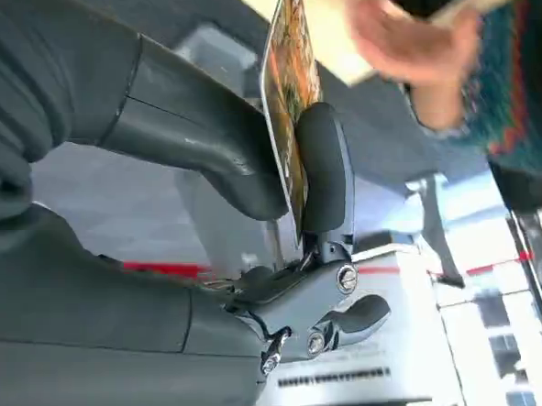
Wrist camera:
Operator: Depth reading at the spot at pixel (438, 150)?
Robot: Approx. 10.1 feet
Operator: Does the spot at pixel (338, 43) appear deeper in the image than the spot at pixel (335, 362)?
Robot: Nope
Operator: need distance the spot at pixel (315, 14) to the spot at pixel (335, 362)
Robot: Approx. 17.8 feet
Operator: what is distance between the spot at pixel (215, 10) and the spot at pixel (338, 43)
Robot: Approx. 3.5 feet
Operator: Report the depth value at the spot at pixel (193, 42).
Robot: Approx. 5.0 feet
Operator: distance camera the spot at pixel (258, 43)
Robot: Approx. 5.4 feet
